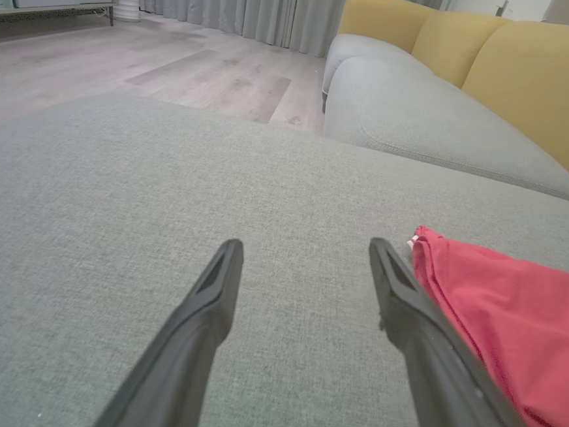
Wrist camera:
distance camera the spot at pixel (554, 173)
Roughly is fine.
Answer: 64 centimetres
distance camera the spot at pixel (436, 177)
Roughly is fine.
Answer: 40 centimetres
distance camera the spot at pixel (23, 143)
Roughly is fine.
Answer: 31 centimetres
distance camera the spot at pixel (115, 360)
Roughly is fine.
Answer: 16 centimetres
